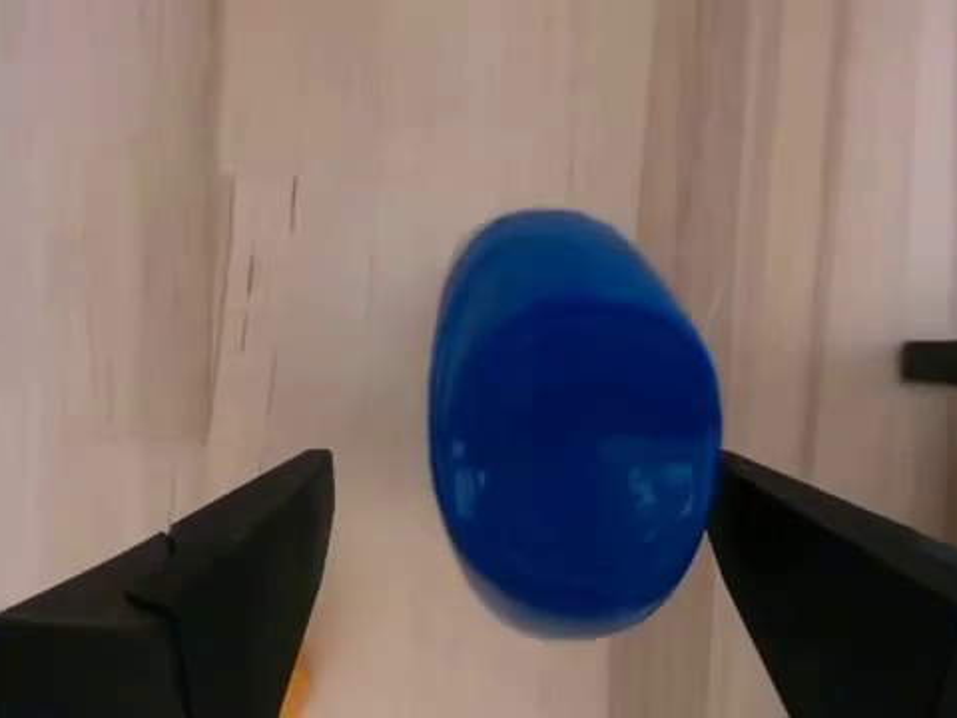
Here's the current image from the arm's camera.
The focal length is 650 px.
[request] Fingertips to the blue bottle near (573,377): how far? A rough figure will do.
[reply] 0.03 meters.
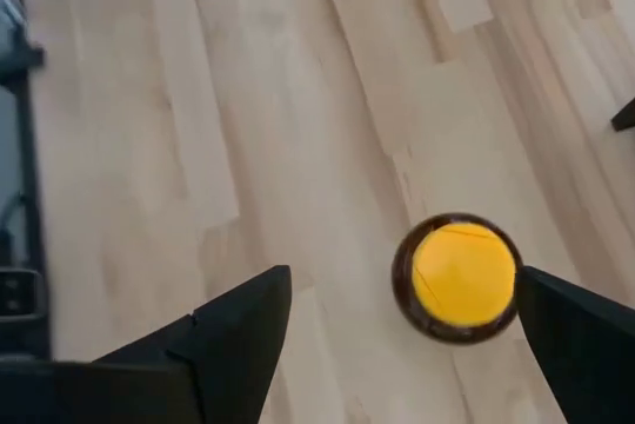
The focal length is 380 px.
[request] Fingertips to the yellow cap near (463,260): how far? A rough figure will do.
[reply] 0.07 meters.
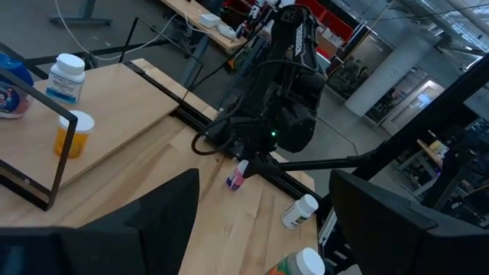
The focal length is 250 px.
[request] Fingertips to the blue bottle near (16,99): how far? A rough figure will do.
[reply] 0.43 meters.
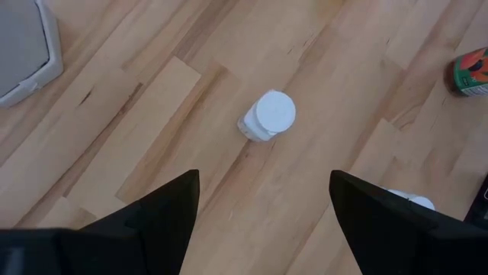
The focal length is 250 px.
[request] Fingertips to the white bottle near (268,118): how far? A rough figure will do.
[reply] 0.13 meters.
